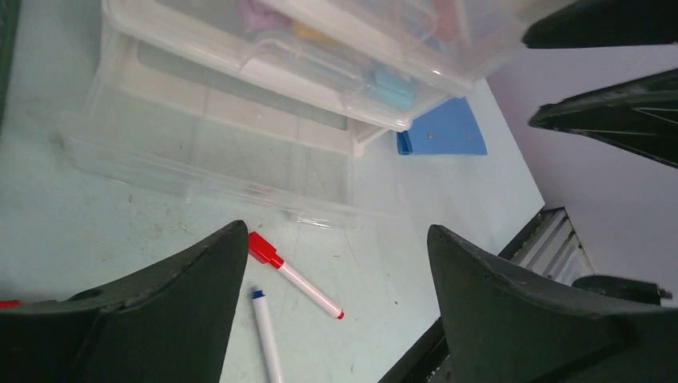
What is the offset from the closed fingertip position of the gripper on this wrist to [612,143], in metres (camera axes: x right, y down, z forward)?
(0.131, -0.041, 0.012)

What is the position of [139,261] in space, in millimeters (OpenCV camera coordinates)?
(-130, 45, 221)

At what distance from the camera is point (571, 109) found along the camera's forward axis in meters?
0.15

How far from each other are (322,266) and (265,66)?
0.556 ft

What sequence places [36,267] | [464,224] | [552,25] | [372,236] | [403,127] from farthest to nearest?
[464,224] → [372,236] → [403,127] → [36,267] → [552,25]

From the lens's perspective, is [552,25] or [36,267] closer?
[552,25]

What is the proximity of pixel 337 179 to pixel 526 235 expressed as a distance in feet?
1.19

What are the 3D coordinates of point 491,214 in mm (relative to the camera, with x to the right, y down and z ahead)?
(214, 31, 486)

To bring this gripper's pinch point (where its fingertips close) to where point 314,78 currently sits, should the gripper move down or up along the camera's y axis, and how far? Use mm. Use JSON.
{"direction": "up", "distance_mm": 99}

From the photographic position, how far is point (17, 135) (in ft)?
0.67

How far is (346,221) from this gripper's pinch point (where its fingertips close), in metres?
0.18

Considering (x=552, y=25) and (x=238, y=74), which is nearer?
(x=552, y=25)

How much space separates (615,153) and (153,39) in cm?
66.2

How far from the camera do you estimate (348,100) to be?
0.27 metres

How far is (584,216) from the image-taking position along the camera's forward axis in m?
0.61

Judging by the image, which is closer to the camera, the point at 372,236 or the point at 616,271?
the point at 372,236

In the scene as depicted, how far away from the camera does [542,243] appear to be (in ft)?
1.78

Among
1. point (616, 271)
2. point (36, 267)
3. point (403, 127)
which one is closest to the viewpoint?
point (36, 267)

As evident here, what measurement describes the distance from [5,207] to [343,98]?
0.721 ft

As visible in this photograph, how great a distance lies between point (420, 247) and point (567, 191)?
0.41 meters

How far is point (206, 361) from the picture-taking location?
0.10 m

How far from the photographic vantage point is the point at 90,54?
240 mm

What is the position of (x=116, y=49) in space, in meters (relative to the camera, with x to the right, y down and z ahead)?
(-0.163, -0.104, 0.247)

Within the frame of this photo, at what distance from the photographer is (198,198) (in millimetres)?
255

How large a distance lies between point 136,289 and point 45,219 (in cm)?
17.2

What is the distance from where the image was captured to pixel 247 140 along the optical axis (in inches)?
11.53

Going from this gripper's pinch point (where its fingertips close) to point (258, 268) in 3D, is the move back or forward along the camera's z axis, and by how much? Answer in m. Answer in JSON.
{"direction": "forward", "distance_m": 0.117}
